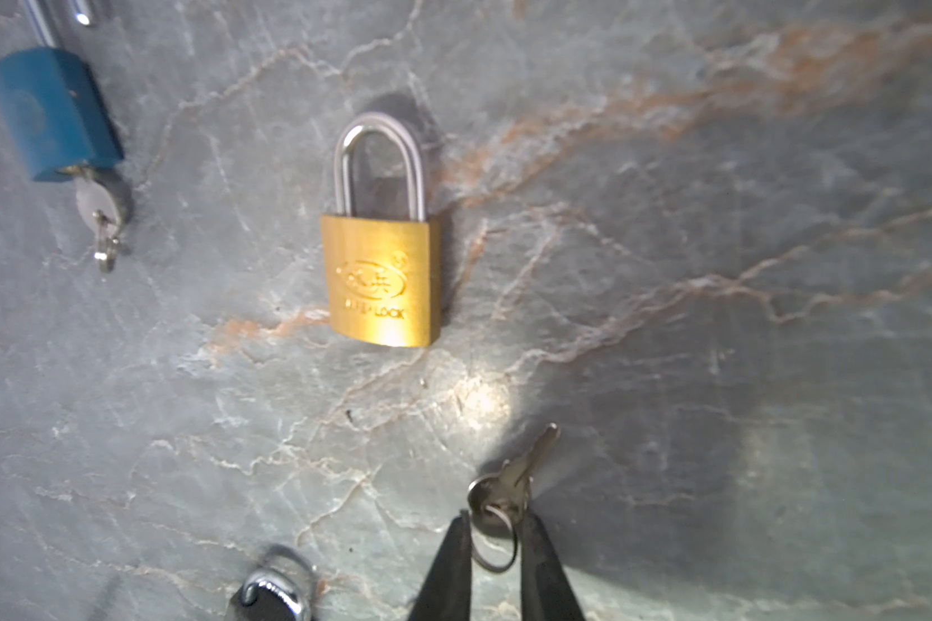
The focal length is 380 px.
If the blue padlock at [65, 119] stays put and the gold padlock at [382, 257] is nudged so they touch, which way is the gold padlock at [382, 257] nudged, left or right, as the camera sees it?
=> left
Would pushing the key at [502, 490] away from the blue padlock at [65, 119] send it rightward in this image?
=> yes
